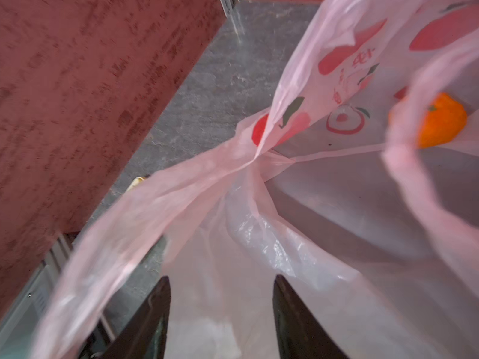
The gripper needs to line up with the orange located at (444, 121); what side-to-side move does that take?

right 0.248 metres

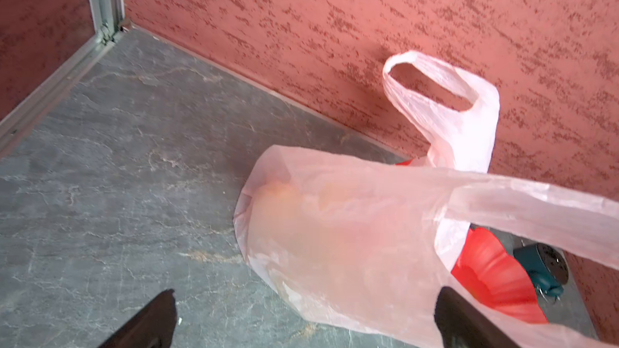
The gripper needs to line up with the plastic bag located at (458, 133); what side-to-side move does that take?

right 0.167 metres

